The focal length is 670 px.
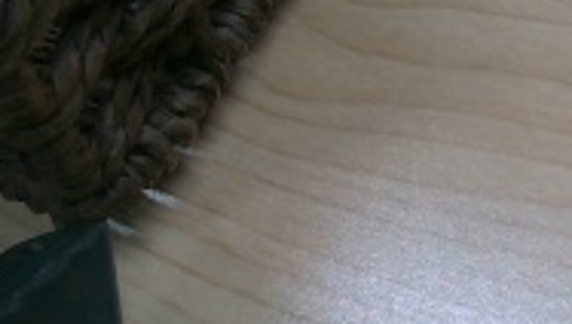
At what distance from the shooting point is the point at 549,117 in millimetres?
114

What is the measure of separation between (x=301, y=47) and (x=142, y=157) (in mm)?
38

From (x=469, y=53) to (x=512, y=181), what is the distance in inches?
1.10

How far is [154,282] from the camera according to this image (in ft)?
0.357

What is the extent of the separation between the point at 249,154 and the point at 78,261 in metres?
0.045

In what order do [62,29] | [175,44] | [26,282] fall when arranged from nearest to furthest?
[26,282], [62,29], [175,44]

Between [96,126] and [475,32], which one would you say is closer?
[96,126]

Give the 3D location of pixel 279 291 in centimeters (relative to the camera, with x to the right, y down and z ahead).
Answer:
(-0.1, 2.1, 10.5)

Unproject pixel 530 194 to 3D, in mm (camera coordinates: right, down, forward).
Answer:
(41, 5, 107)

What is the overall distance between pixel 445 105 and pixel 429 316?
39 mm

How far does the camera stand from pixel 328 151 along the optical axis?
0.116 meters

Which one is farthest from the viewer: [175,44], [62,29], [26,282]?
[175,44]

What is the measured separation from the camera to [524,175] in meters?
0.109

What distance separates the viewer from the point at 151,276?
10.9 centimetres

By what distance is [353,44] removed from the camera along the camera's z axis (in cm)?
12.7

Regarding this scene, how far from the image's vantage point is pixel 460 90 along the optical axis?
0.391 feet

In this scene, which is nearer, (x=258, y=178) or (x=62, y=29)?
(x=62, y=29)

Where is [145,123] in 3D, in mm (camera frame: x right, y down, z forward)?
(-22, -6, 110)

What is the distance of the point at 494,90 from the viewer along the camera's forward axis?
11.8 centimetres

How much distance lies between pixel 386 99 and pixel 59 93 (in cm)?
5.5

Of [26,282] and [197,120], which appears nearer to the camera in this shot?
[26,282]

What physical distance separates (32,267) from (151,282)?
3.5cm

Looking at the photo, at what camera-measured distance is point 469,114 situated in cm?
11.6
